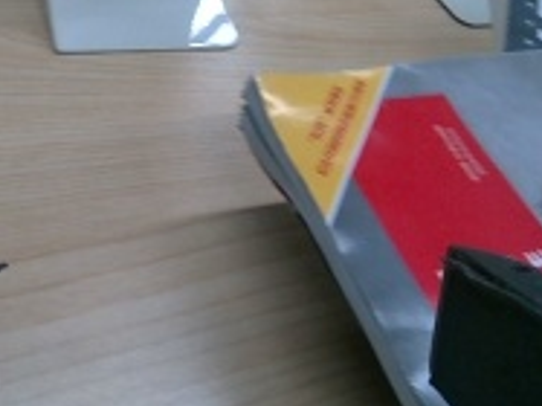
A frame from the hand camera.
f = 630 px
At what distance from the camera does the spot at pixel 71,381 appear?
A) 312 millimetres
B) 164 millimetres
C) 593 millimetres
B
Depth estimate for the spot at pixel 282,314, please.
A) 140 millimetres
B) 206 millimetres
B
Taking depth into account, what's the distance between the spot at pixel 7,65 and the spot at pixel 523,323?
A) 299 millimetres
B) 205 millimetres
B
